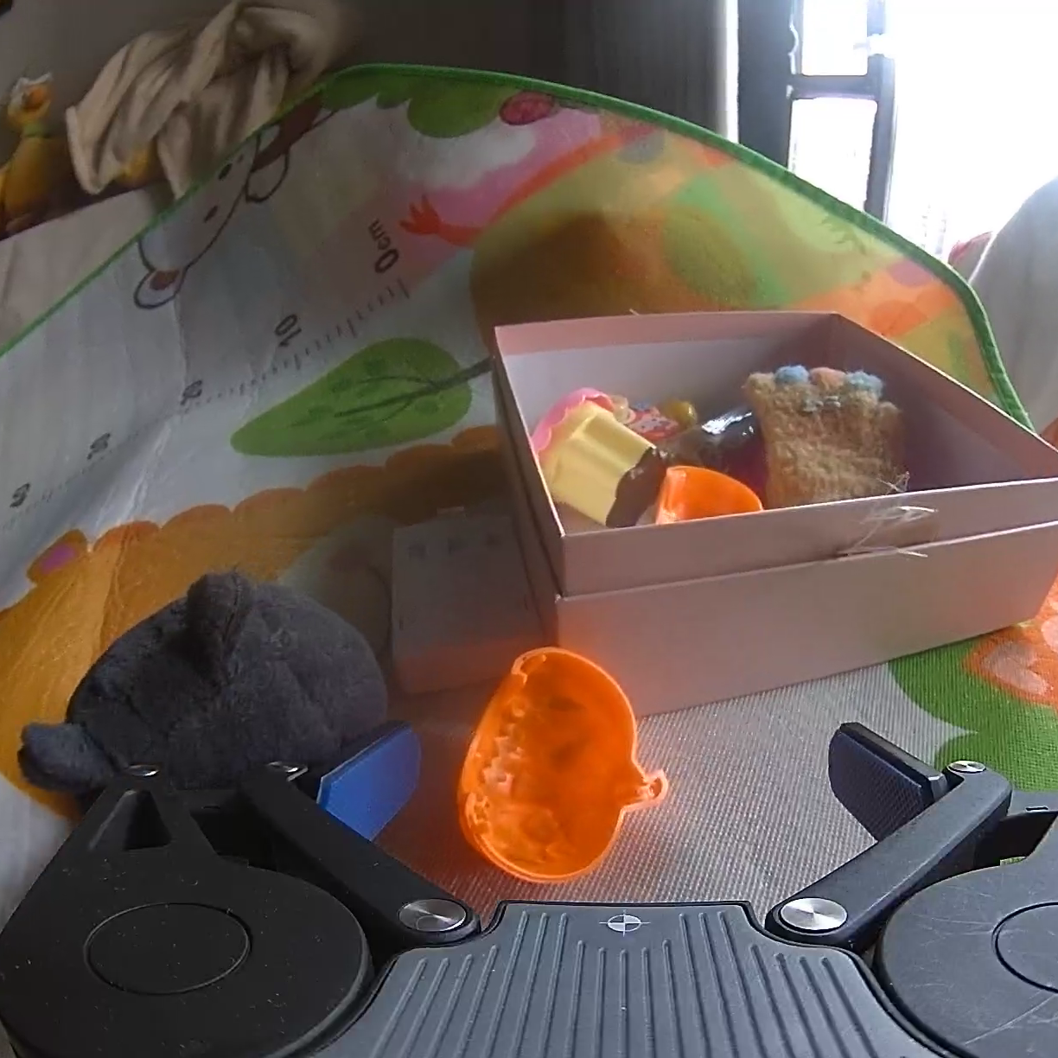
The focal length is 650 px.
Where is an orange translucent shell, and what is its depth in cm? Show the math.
Pixel: (547, 766)
Endpoints: (484, 708), (617, 833)
Apparent span = √((617 − 484)² + (833 − 708)²) = 183 px
Actual span ≈ 4.4 cm
Distance from the camera = focal length × actual span / apparent span = 650 × 4.4 / 183 = 15.6 cm
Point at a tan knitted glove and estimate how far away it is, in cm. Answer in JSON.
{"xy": [828, 433], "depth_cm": 26.0}
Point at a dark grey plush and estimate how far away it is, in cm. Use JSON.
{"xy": [223, 684], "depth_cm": 11.4}
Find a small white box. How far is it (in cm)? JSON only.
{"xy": [456, 597], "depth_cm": 21.0}
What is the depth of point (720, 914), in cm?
6.2
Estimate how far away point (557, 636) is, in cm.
16.7
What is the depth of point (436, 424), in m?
0.361
